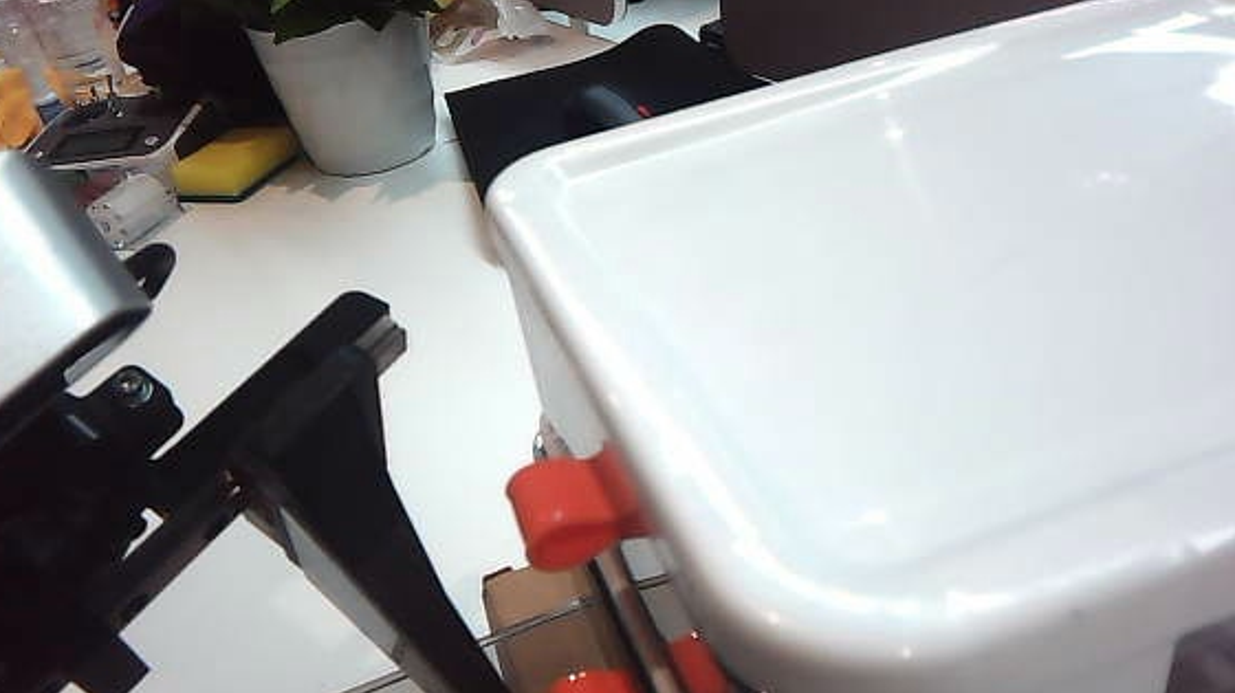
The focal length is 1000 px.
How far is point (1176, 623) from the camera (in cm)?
9.5
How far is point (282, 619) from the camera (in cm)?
44.9
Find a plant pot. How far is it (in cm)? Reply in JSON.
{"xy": [351, 84], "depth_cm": 83.7}
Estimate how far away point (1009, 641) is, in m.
0.089
